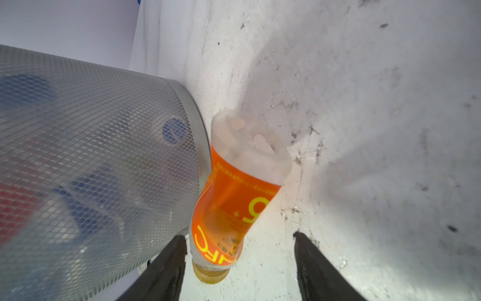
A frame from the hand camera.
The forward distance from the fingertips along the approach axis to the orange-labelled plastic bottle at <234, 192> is 0.5 cm.
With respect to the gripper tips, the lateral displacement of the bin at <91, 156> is 10.1 cm left.
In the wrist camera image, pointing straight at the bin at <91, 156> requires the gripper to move up.
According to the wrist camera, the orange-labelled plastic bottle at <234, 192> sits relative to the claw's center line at 2.9 cm up.
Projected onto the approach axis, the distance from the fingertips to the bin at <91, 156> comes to 4.2 cm.
